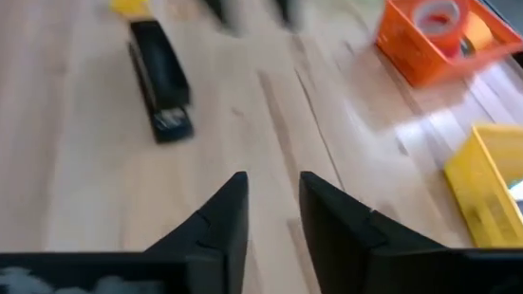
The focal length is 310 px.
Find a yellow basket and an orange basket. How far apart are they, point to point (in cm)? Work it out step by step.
Yellow basket: at (504, 153), depth ≈ 29.0 cm
Orange basket: at (424, 65), depth ≈ 33.6 cm
Gap across the image ≈ 10.6 cm
Depth gap = 33.6 - 29.0 = 4.6 cm
Total distance = √(gap across the image² + depth gap²) = √(10.6² + 4.6²) = 11.6 cm
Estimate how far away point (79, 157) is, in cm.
23.3
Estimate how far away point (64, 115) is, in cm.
25.0
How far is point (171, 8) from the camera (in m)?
0.35
